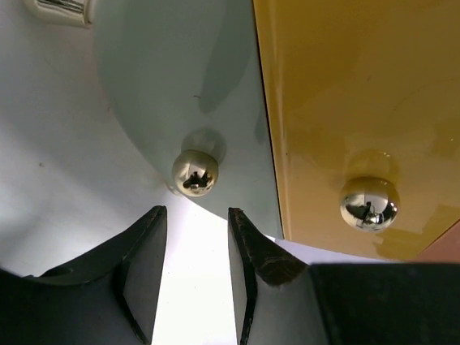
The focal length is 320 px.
How far sideways must you move the gripper to be aligned with the round metal knob at (370, 200)? Use millimeters. Positive means right. Answer: +70
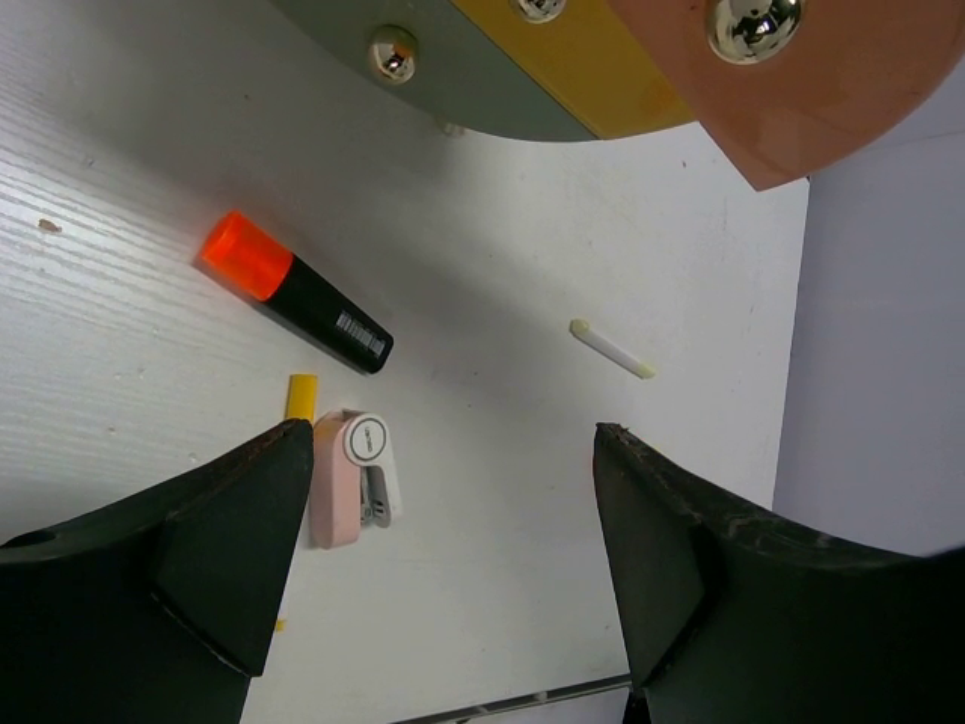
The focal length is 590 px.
How far sideways must you move the gripper to be aligned with the orange-capped marker at (238, 249)? Use millimeters. Count right as positive. Answer: -95
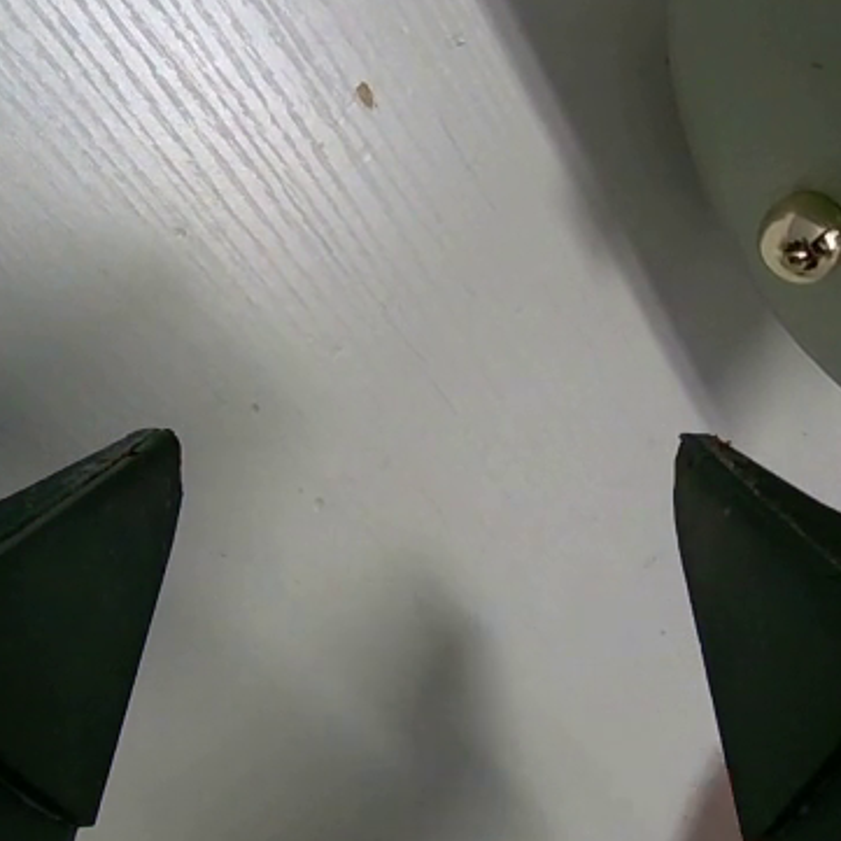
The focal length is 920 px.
How far sideways must you move the gripper to be aligned with the round metal knob? Use millimeters. Positive means right. Answer: +92
